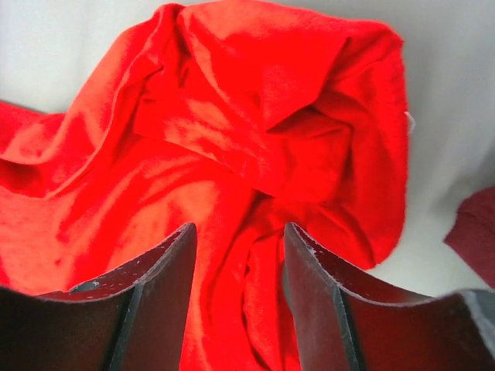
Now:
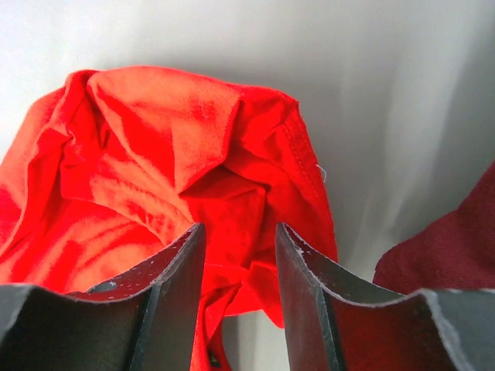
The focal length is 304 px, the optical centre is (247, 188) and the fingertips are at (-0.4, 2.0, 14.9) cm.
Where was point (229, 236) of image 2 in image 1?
[312, 173]
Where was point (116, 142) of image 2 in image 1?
[197, 79]
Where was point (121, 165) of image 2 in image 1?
[198, 104]
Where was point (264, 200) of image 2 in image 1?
[348, 140]
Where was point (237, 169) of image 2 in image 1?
[324, 108]
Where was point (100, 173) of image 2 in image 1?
[175, 111]
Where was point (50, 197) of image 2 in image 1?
[124, 130]
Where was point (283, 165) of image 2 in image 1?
[372, 106]
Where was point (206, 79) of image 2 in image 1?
[311, 13]
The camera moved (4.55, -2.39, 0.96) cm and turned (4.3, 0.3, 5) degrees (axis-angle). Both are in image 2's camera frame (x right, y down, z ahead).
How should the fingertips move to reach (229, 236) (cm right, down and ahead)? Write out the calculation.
Match in image 1: (312, 173)
Lens distortion: small
Corrected for the turn = (312, 173) rotated by (-4.3, -0.3, -5) degrees = (310, 190)
Shift in x = 310 - 229 = 81 px
Pixels from centre = 310 - 247 = 63 px
Depth = (focal length · move right - pixels from centre · move ahead) / shift = (304 · 4.55 - 63 · 0.96) / 81 = (1383.2 - 60.48) / 81 = 1322.72 / 81 = 16.3 cm
Right of the camera = (x - centre x) · depth / focal length = (229 - 247) · 16.3 / 304 = -1.0 cm
Down from the camera = (y - centre y) · depth / focal length = (236 - 188) · 16.3 / 304 = 2.6 cm
Offset = (right, down, depth) - fingertips = (-1.0, 2.6, 16.3) - (-0.4, 2.0, 14.9) = (-0.6, 0.6, 1.4) cm
Between the fingers? maybe
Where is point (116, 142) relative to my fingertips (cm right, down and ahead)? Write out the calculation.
Match in image 1: (197, 79)
Lens distortion: small
Corrected for the turn = (197, 79) rotated by (-4.3, -0.3, -5) degrees = (188, 109)
Shift in x = 188 - 116 = 72 px
Pixels from centre = 188 - 247 = -59 px
Depth = (focal length · move right - pixels from centre · move ahead) / shift = (304 · 4.55 - (-59) · 0.96) / 72 = (1383.2 - (-56.64)) / 72 = 1439.84 / 72 = 20.0 cm
Right of the camera = (x - centre x) · depth / focal length = (116 - 247) · 20.0 / 304 = -8.6 cm
Down from the camera = (y - centre y) · depth / focal length = (142 - 188) · 20.0 / 304 = -3.0 cm
Offset = (right, down, depth) - fingertips = (-8.6, -3.0, 20.0) - (-0.4, 2.0, 14.9) = (-8.2, -5.0, 5.1) cm
Between the fingers? no
